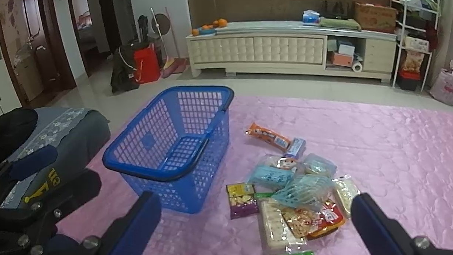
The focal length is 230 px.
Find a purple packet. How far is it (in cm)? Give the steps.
Location: (242, 201)
Edge pixels: (229, 202), (255, 198)
Size in pixels = √((255 − 229)² + (202 − 198)²) = 26 px
True size ≈ 4.5 cm
Distance from the camera = focal length × true size / size in pixels = 230 × 4.5 / 26 = 39.8 cm
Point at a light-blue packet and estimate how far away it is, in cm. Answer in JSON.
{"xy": [271, 175], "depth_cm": 38.2}
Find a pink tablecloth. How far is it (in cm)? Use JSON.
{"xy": [403, 154], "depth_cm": 42.2}
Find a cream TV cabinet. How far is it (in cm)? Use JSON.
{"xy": [292, 51], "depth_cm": 158.0}
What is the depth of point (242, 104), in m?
0.613
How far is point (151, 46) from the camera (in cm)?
177.2
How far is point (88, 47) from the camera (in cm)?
301.9
